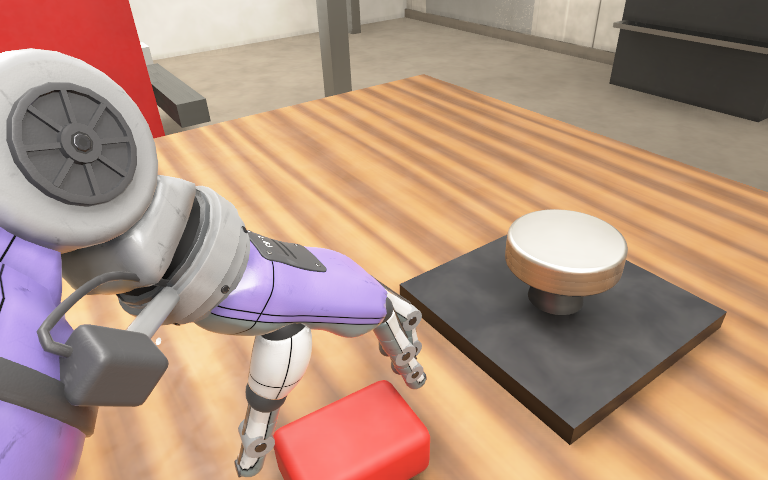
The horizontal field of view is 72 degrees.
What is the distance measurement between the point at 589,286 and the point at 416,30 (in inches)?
216.82

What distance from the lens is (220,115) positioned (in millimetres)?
3474

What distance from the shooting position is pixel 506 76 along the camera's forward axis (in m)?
4.005

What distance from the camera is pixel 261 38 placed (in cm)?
523.3

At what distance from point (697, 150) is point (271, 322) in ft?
10.161

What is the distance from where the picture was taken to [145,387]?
6.34 inches

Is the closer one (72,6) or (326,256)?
(326,256)

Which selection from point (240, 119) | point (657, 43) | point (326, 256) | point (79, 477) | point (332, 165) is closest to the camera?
point (326, 256)

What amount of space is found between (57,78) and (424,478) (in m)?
0.307

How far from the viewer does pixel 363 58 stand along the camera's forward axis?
458.1 centimetres

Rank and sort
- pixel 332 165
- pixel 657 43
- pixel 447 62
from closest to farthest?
pixel 332 165 < pixel 657 43 < pixel 447 62

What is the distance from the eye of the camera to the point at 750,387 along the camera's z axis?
16.00 inches

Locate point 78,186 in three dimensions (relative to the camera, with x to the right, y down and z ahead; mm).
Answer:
(-100, -17, 173)

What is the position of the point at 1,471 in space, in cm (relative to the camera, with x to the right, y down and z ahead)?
(-9.2, 5.6, 12.7)

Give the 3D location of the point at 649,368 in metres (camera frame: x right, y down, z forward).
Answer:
(0.201, 0.097, 0.402)

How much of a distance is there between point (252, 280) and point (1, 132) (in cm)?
11.2

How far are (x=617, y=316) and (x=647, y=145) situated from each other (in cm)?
276.2

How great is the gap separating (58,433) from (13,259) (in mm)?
54

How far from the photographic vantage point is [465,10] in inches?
208.63

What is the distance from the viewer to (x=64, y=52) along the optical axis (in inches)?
78.30

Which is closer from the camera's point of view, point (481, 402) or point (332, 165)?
point (481, 402)

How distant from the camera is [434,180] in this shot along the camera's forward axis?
0.716 m

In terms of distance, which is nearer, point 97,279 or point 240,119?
point 97,279
